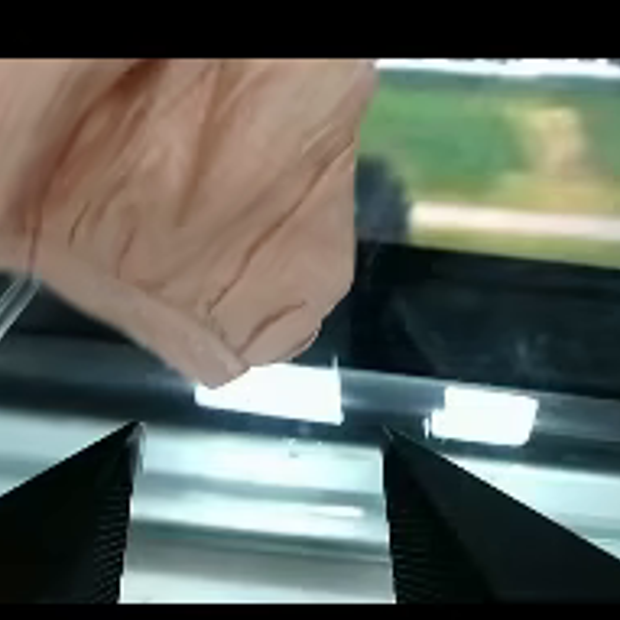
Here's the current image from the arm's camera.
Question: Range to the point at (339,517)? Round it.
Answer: 21 cm

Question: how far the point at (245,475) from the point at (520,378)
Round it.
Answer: 8 cm

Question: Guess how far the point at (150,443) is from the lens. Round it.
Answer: 20 cm

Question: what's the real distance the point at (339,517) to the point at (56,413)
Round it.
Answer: 8 cm

